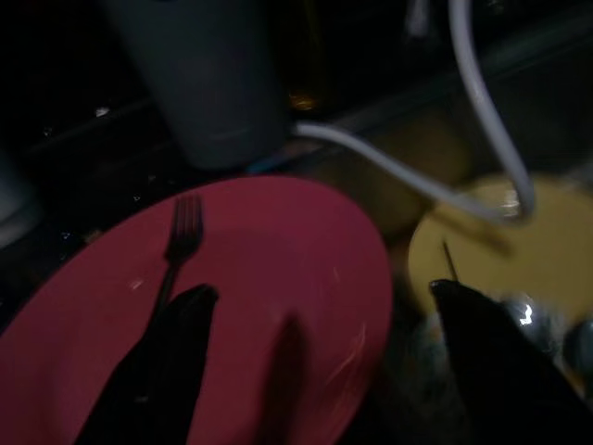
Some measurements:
Q: What's the depth of the spot at pixel <272, 309> in this frame? I need it in millimeters. Answer in a sentence.
A: The camera is 187 millimetres from the spot at pixel <272, 309>.
Q: What is the true 3D distance from the fork at <175, 247> to the spot at pixel <331, 217>? I need it in millimeters. Tell me briefly.
A: 101 millimetres
Q: Any idea how far the spot at pixel <464, 66> is from the pink plate at <251, 278>? I need it in millimeters. Answer in a sentence.
A: That's roughly 211 millimetres.
Q: Based on this photo, what's the distance between the spot at pixel <144, 252> and the spot at pixel <50, 299>? I need it in millimeters. Tell me briefly.
A: approx 55 millimetres
Q: In this picture, how far from the camera is the pink plate at <251, 278>? I need it in millimeters. Tell me briefly.
A: 202 millimetres, roughly.
Q: In the actual world, the spot at pixel <308, 124> is how far from the spot at pixel <411, 31>? I need it in millimeters. Tell me briefly.
A: roughly 181 millimetres
